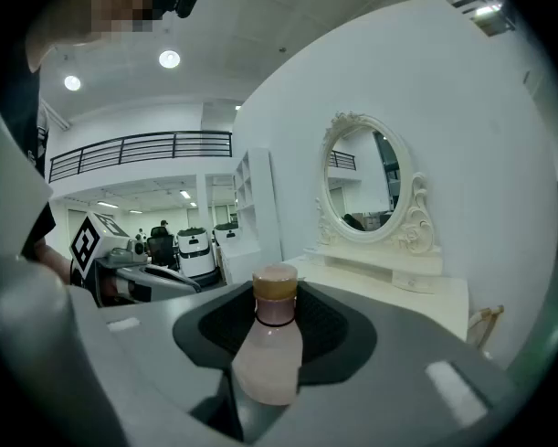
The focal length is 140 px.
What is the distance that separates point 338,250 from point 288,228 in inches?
26.42

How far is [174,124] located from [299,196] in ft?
14.414

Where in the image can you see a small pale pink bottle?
(268,349)

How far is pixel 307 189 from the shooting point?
40.50 inches

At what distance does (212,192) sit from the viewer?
405.5 centimetres

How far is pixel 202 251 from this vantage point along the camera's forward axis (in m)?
2.295

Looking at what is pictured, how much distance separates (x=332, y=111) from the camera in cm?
64.7

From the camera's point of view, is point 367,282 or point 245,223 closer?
point 367,282

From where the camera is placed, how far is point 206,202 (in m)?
3.071

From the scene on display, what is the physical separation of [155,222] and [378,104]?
586.2 cm

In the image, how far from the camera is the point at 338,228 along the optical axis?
774mm

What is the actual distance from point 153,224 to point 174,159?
2632mm

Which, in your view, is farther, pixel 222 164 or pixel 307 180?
pixel 222 164

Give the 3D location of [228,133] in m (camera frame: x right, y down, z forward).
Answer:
(-1.450, -2.581, 3.394)

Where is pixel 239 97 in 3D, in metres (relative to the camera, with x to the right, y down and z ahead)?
(-1.206, -3.803, 3.194)

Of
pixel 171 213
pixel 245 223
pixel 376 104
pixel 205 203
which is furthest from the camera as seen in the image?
pixel 171 213

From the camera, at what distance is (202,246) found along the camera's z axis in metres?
2.300

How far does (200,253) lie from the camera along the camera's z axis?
226.7 centimetres
